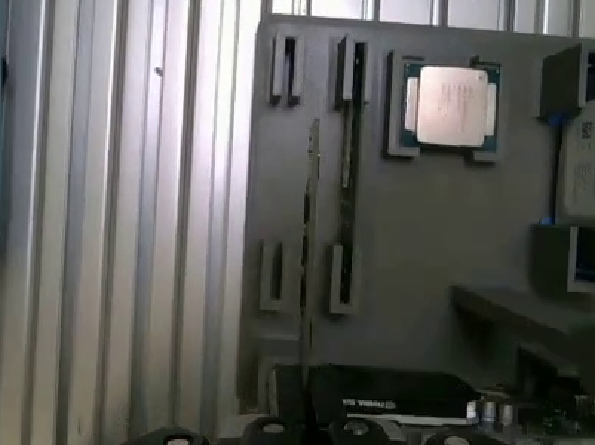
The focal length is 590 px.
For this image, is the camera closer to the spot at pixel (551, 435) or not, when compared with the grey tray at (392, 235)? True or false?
True
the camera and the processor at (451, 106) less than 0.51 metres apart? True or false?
True
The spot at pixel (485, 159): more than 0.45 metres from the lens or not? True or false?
False
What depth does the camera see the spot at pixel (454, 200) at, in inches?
13.1 inches
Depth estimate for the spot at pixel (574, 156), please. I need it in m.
0.318 metres
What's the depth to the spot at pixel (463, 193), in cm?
33.4 centimetres
